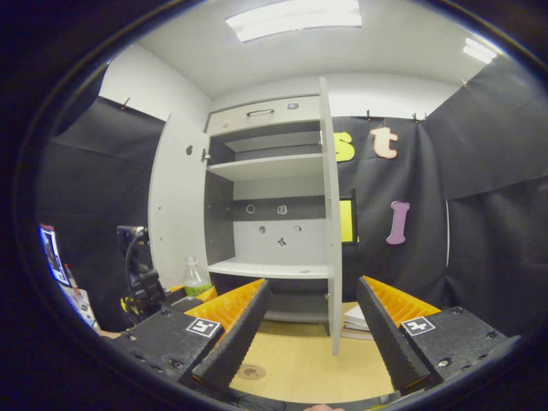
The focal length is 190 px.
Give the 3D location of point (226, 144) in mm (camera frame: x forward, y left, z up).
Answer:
(813, 235, 325)

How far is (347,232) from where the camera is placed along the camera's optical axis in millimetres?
974

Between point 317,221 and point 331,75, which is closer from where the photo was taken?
point 317,221

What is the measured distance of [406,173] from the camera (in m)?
0.890

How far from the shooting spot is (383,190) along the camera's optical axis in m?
0.942

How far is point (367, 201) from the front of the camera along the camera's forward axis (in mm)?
963

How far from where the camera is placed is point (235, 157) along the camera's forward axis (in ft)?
3.080

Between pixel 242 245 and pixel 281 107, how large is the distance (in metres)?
0.749

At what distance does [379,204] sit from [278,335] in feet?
3.163

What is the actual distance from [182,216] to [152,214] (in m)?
0.133

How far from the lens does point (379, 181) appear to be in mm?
954

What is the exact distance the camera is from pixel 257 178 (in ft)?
2.974

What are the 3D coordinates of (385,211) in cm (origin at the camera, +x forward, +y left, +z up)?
(92.2, -64.6, -3.8)

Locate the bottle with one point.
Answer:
(194, 277)

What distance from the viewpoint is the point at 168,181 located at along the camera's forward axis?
491 mm

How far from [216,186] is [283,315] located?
0.688 m

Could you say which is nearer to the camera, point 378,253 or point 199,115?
point 378,253

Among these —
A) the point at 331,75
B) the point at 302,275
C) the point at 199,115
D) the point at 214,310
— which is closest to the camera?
the point at 214,310
